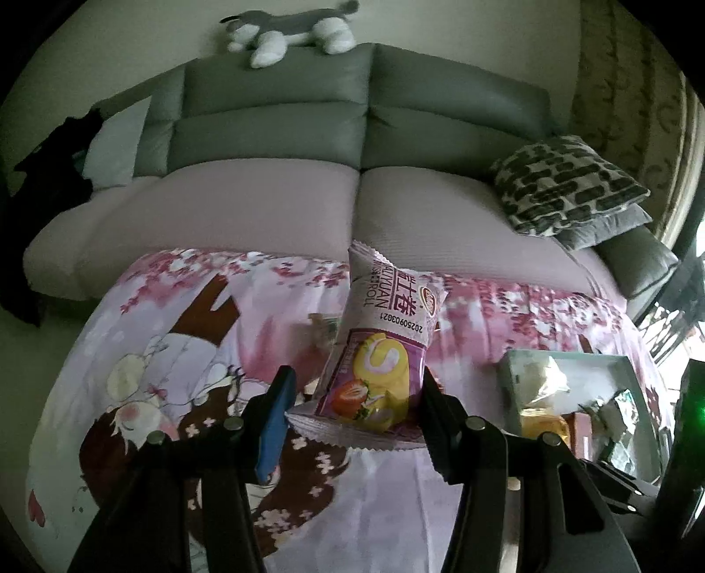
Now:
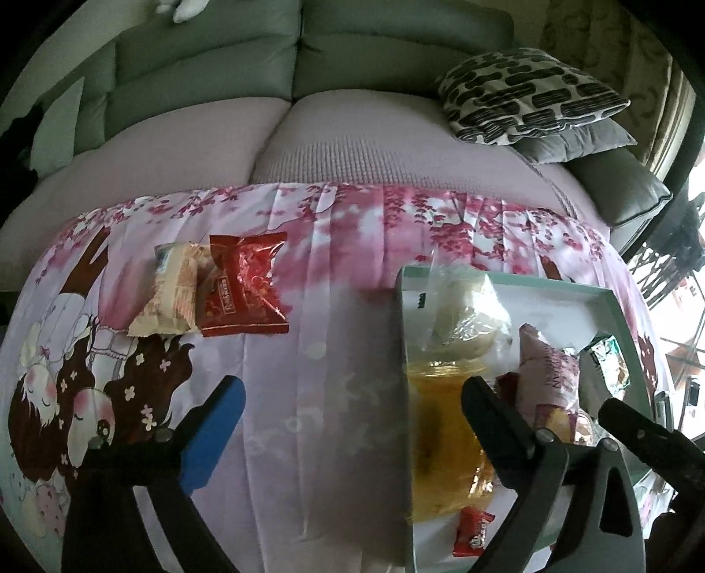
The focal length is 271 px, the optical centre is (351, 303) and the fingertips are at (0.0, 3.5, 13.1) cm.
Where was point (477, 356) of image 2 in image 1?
[550, 406]
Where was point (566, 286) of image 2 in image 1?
[596, 357]
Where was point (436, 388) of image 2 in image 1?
[535, 423]
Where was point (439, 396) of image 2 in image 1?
[539, 427]
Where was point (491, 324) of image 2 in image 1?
[556, 386]
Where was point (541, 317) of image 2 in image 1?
[580, 380]
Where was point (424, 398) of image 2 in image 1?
[530, 429]
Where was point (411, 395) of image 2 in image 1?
[523, 428]
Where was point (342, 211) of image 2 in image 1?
[453, 301]
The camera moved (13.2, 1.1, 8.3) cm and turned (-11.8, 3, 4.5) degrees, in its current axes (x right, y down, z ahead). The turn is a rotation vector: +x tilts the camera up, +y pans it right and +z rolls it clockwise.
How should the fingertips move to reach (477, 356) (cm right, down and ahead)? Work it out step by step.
Match in image 1: (550, 406)
Lens distortion: too large to triangulate
Estimated depth ≈ 16.9 cm
Right of the camera ≈ 8.6 cm
Down from the camera ≈ 3.6 cm
From the fingertips = (right, down, depth) - fingertips = (8.6, 3.6, 16.9) - (0.0, 3.5, 13.1) = (8.6, 0.1, 3.8) cm
Between the fingers? no
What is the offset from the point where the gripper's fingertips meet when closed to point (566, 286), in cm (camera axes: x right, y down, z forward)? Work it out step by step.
Match in image 1: (596, 357)
Lens distortion: too large to triangulate
Estimated depth ≈ 22.1 cm
Right of the camera ≈ 22.9 cm
Down from the camera ≈ -1.8 cm
From the fingertips = (right, down, depth) - fingertips = (22.9, -1.8, 22.1) - (0.0, 3.5, 13.1) = (22.9, -5.3, 9.0) cm
Between the fingers? no
